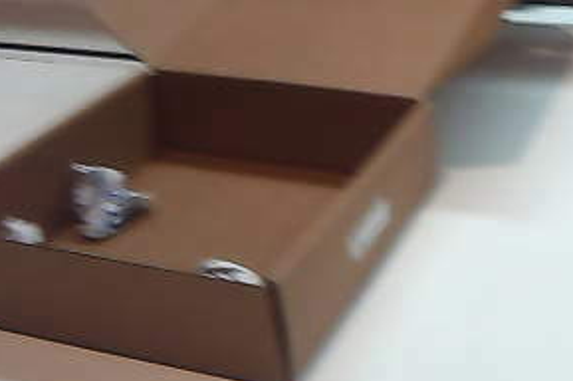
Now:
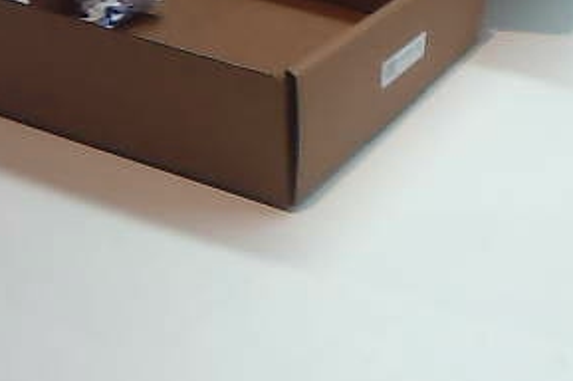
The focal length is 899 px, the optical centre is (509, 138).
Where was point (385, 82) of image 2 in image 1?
[356, 254]
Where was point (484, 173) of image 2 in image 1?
[452, 321]
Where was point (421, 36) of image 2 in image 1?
[381, 206]
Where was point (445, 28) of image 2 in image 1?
[402, 191]
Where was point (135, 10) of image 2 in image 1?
[131, 210]
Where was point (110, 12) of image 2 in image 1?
[109, 217]
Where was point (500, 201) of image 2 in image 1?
[468, 347]
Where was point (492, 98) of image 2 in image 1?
[453, 241]
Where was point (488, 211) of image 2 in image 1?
[459, 359]
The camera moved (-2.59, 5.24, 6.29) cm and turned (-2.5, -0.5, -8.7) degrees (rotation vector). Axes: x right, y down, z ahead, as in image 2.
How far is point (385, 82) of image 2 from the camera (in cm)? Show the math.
Match in image 1: (356, 254)
Lens distortion: small
With the camera's turn undone = (356, 254) rotated by (2.5, 0.5, 8.7) degrees = (352, 191)
Shift in y = 191 - 82 = 109 px
Pixels from centre = 191 - 138 = 53 px
Depth = (focal length * move down - pixels from centre * move ahead) / shift = (899 * 5.24 - 53 * 6.29) / 109 = (4710.76 - 333.37) / 109 = 4377.39 / 109 = 40.2 cm
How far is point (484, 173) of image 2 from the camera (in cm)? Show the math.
Match in image 1: (452, 321)
Lens distortion: small
With the camera's turn undone = (452, 321) rotated by (2.5, 0.5, 8.7) degrees = (436, 271)
Shift in y = 271 - 173 = 98 px
Pixels from centre = 271 - 138 = 133 px
Depth = (focal length * move down - pixels from centre * move ahead) / shift = (899 * 5.24 - 133 * 6.29) / 98 = (4710.76 - 836.57) / 98 = 3874.19 / 98 = 39.5 cm
